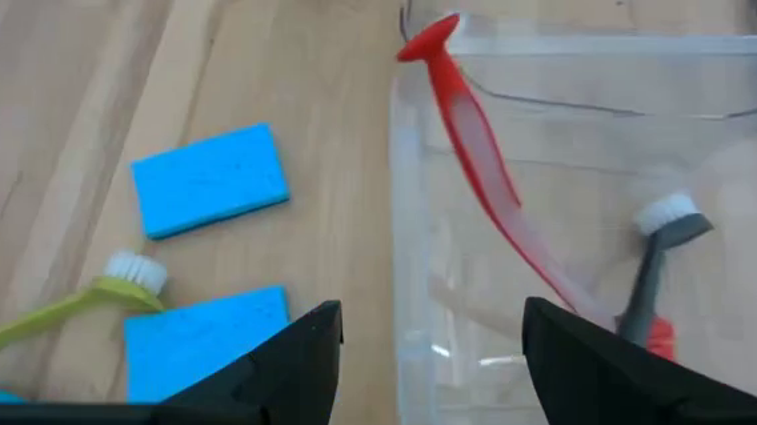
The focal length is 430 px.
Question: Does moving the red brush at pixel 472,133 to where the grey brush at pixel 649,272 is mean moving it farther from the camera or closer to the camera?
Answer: farther

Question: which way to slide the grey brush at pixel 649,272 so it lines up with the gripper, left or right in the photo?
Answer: left

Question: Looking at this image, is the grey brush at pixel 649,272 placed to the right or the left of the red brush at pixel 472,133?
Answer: right

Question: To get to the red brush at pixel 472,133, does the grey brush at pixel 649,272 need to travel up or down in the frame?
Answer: up

